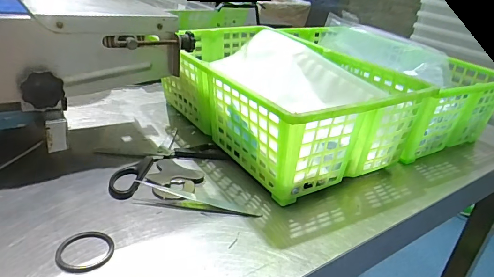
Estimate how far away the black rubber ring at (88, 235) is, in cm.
29.0
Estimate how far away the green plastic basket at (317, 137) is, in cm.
50.5
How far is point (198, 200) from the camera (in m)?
0.355
